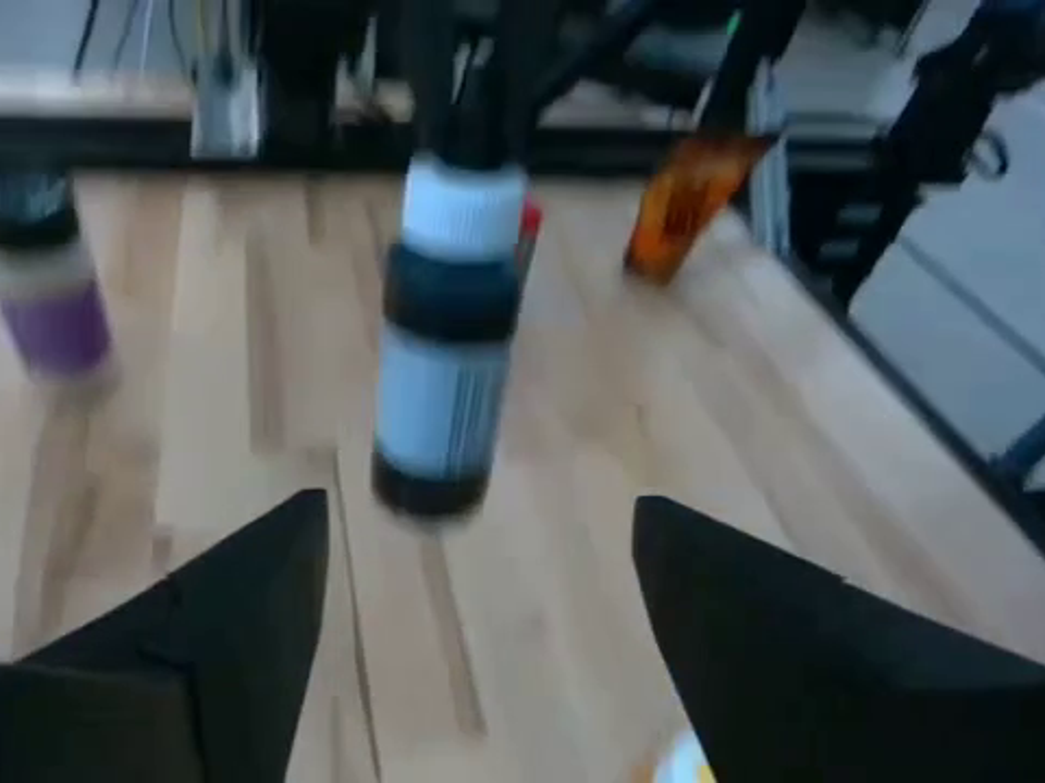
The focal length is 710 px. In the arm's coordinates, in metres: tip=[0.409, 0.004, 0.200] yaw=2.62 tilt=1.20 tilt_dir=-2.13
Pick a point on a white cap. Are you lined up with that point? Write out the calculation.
White cap: pixel (462, 212)
Spot straight below the gripper: below the picture
Gap right in the picture ≈ -0.002 m
Gap up in the picture ≈ 0.074 m
Picture right, in the arm's axes = (cos(yaw), sin(yaw)) = (cos(2.62), sin(2.62)) = (-0.867, 0.498)
Picture up, in the arm's axes = (-sin(yaw), cos(yaw)) = (-0.498, -0.867)
Move = gap right · picture right + gap up · picture up = -0.002 · (-0.867, 0.498) + 0.074 · (-0.498, -0.867) = (-0.035, -0.065) m
New position = tip + move = (0.409, 0.004) + (-0.035, -0.065) = (0.374, -0.061) m
Length of the move = √((-0.035)² + (-0.065)²) = 0.074 m
Lined up (within 0.02 m)? 0.074 ≥ 0.02, so no
